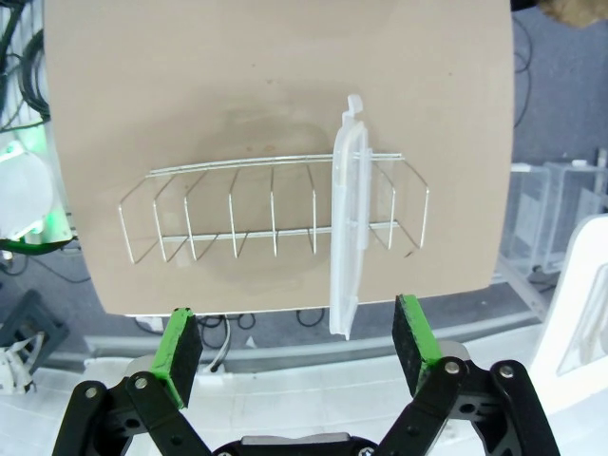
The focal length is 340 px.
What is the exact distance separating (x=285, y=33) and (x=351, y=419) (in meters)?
1.42

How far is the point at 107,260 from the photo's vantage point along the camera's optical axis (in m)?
0.43

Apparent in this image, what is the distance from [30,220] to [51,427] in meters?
1.49

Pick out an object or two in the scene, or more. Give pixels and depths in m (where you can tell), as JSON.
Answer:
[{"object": "lid", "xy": [349, 218], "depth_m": 0.252}, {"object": "wire rack", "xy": [275, 218]}]

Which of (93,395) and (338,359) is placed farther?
(338,359)

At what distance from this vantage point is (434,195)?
1.362 ft

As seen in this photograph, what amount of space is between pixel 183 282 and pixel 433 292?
35.4 cm

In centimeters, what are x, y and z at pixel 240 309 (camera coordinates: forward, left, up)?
(46.9, 8.8, -10.4)

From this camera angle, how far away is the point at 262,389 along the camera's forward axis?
4.921ft

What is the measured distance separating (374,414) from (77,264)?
1.54 metres

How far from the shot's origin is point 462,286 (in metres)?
0.48

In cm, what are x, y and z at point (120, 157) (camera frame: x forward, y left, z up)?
(37.4, 22.4, 9.4)

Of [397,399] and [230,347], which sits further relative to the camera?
[230,347]

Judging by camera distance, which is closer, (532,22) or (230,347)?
(532,22)

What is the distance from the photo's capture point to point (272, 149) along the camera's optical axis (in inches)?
15.13

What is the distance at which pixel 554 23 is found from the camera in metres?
1.02

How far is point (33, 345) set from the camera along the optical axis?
4.351 ft

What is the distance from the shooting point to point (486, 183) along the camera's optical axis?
41.2cm
